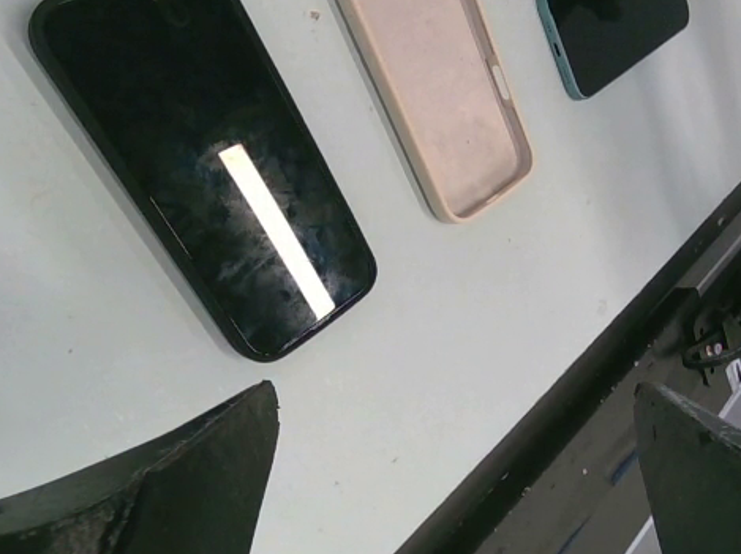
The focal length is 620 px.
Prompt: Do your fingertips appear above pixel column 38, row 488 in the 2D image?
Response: yes

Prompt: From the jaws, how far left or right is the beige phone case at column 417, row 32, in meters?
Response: 0.019 m to the left

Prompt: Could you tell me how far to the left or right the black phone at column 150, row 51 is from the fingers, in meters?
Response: 0.110 m to the left

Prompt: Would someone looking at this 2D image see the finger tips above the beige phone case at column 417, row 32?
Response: no

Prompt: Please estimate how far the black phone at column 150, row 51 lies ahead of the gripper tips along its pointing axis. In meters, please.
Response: 0.137 m

